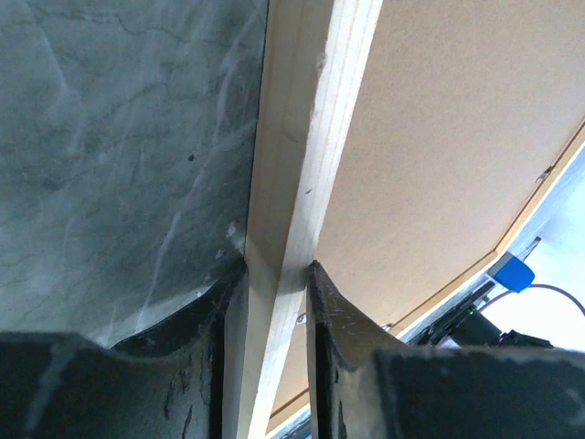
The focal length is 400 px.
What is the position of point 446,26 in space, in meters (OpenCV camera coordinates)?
(0.052, -0.065, 0.131)

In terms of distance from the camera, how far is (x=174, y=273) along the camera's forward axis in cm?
12.8

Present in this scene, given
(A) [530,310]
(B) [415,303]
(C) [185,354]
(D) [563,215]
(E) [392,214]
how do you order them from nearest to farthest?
(C) [185,354] → (E) [392,214] → (B) [415,303] → (D) [563,215] → (A) [530,310]

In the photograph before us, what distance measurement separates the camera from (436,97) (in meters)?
0.156

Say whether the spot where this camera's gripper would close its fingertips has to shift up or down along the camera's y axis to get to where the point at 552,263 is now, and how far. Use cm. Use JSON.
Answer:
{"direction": "down", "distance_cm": 7.0}

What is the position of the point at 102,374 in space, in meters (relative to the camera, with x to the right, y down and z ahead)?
(-0.020, 0.016, 0.041)

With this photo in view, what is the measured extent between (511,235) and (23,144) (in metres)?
0.467

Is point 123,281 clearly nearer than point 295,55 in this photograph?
No

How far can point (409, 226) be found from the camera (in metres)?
0.228

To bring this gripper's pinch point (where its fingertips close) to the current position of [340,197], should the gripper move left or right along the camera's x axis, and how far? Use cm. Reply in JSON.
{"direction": "right", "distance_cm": 2.4}

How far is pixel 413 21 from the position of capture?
0.119 m

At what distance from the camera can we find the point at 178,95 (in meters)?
0.090

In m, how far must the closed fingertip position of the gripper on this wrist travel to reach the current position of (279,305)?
0.014

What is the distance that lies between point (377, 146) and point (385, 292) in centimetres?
15.2

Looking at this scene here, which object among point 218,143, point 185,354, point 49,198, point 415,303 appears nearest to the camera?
point 185,354

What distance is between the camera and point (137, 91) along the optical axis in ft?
0.272

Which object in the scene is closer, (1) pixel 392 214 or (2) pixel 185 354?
(2) pixel 185 354

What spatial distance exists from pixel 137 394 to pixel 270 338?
111mm

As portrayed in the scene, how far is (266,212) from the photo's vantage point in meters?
0.124

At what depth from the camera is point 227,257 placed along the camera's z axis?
142 millimetres

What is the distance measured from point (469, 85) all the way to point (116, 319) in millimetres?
165

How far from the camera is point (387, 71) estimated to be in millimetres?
126

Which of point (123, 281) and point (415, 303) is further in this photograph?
point (415, 303)

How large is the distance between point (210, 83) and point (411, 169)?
0.116m

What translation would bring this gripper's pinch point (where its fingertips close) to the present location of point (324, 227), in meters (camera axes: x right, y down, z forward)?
(0.018, -0.015, 0.013)

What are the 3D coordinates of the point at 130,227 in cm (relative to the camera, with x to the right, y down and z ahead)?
(-4.3, 0.2, 10.4)

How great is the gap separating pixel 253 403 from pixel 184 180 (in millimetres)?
131
